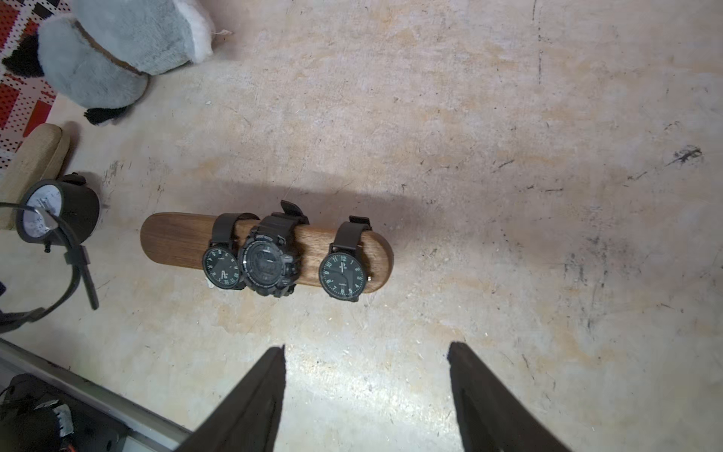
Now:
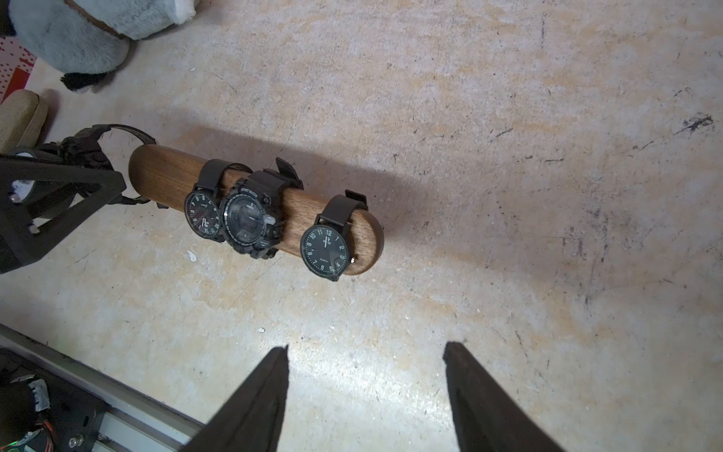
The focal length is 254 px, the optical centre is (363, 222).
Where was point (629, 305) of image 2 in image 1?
[629, 328]
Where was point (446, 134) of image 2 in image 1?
[451, 165]
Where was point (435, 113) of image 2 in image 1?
[440, 145]
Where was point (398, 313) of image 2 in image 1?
[410, 338]
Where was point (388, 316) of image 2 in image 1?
[400, 340]
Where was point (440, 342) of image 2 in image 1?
hidden
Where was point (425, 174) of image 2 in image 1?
[432, 203]
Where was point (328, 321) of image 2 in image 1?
[342, 346]
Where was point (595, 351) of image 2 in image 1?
[599, 374]
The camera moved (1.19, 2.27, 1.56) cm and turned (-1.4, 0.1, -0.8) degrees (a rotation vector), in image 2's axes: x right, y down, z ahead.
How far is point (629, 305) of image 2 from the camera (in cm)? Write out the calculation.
In image 1: (629, 328)
Lens distortion: small
Without the rotation = (629, 328) rotated by (1.4, -0.1, 0.8) degrees = (624, 324)
Disparity in y = 324 - 305 = 19 px
Pixels from centre = 324 - 222 = 102 px
Depth = (focal length × move down - pixels from centre × move ahead) / disparity = (254 × 2.27 - 102 × 1.56) / 19 = (576.58 - 159.12) / 19 = 417.46 / 19 = 22.0 cm
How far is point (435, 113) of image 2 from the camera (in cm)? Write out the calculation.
In image 1: (440, 145)
Lens distortion: small, but non-square pixels can throw off triangulation
Depth ≈ 28.6 cm
